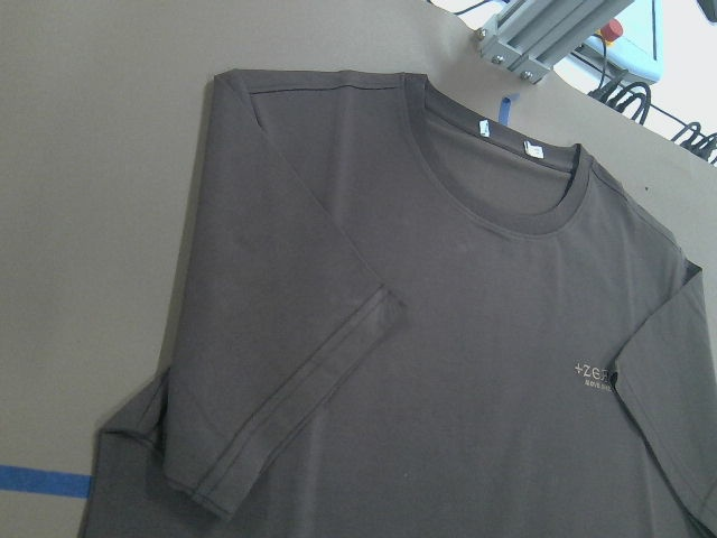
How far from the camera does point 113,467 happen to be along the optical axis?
0.251 m

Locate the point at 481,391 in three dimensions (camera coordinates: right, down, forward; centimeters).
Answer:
(8.5, 8.3, 36.3)

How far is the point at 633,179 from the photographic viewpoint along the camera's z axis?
0.518 meters

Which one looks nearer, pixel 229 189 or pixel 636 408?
pixel 229 189

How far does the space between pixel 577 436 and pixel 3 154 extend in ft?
1.359

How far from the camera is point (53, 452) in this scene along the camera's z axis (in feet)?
0.799

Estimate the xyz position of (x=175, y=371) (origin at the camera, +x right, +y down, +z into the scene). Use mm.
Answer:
(-95, 52, 271)

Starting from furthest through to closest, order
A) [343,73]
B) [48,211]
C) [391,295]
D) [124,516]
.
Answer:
1. [343,73]
2. [391,295]
3. [48,211]
4. [124,516]

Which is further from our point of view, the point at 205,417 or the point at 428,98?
the point at 428,98

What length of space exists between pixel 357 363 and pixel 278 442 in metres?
0.069

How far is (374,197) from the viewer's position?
0.368 meters

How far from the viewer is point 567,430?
15.34 inches

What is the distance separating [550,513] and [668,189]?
36.5 cm

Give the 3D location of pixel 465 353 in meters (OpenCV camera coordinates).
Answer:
(0.075, 0.057, 0.366)

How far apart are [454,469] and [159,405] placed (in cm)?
18.8

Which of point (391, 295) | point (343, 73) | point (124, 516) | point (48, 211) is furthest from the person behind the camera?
point (343, 73)

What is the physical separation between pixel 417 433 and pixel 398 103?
0.243 metres

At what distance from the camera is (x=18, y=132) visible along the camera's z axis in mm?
276

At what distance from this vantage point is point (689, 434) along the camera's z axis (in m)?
0.450

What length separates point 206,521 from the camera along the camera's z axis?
0.864 ft

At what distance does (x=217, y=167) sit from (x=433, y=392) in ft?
0.655

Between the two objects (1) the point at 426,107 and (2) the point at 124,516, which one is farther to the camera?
(1) the point at 426,107

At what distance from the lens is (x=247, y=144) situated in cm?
33.3
